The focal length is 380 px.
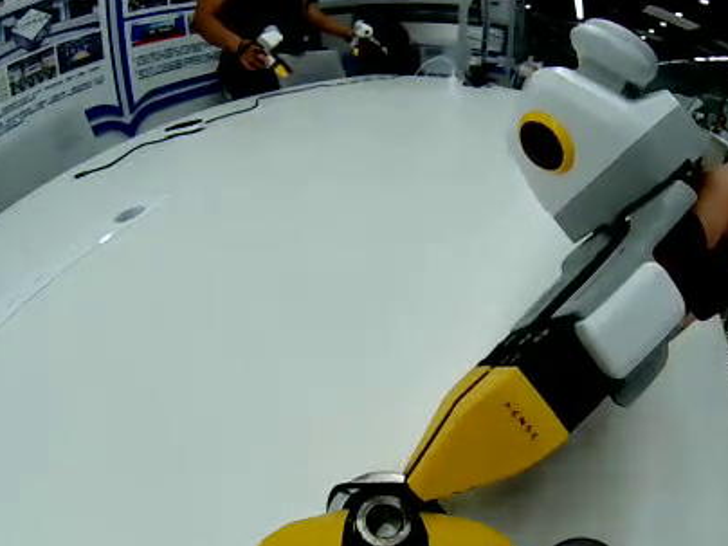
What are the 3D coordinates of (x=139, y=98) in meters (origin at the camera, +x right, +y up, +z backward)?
(-1.271, 1.064, -1.763)

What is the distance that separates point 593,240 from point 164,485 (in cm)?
21.9

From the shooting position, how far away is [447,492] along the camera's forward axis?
9.6cm

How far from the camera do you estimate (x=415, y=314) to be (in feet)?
0.74

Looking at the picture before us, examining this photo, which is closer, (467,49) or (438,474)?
(438,474)

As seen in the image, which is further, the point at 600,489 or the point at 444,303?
the point at 444,303

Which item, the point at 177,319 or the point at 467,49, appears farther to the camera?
the point at 467,49

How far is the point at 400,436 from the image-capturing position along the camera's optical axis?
158mm

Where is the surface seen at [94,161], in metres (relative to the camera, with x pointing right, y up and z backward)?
(-0.624, 0.292, -0.708)

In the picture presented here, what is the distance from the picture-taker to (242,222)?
33.8 centimetres

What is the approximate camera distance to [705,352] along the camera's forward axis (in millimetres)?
188

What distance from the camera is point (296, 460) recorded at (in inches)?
5.86

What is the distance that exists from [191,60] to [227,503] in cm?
253.7

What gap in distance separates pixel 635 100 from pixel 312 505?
20.5 cm

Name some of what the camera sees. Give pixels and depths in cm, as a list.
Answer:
- small metal wheel (382, 528): 11.4 cm

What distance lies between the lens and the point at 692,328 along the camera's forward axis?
0.21 meters

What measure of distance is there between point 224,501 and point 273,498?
0.072 feet

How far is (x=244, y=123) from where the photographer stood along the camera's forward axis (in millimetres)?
750
